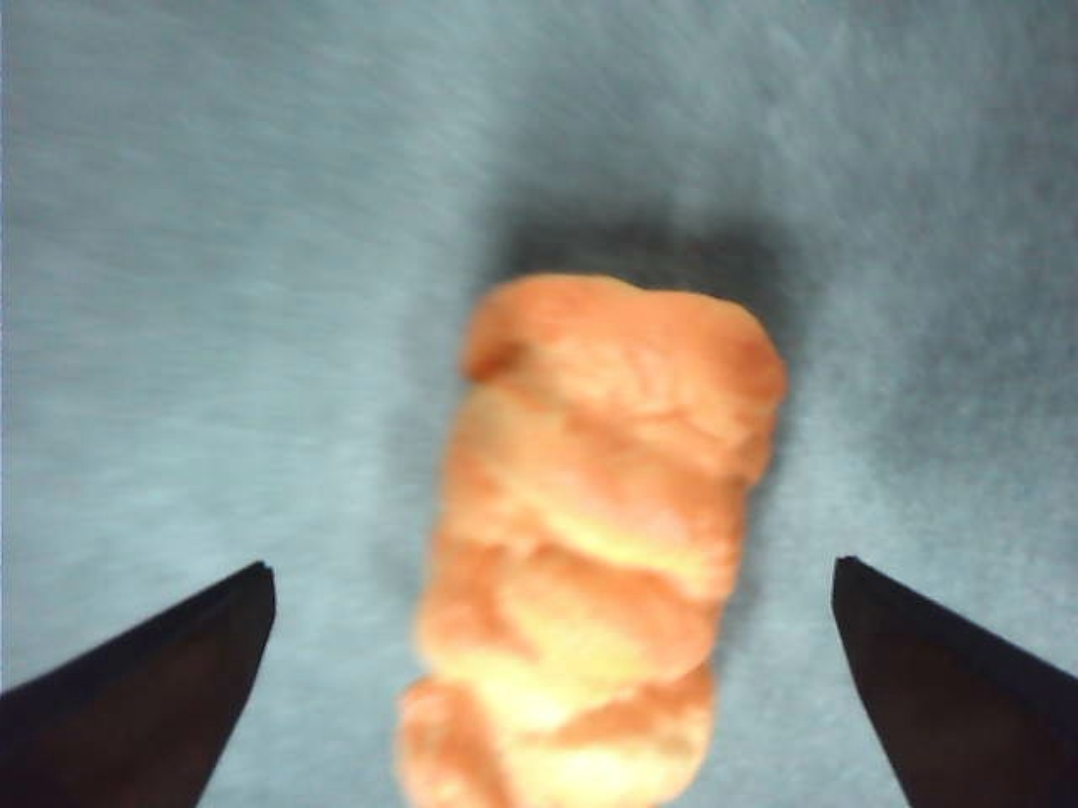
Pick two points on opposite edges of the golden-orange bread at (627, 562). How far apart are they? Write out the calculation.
True size ≈ 5.4 cm
Opposite edges: (436, 528), (733, 581)
Apparent size = √((733 - 436)² + (581 - 528)²) = 302 px
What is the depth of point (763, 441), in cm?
13.0
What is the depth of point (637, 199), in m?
0.153
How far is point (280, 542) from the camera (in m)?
0.182
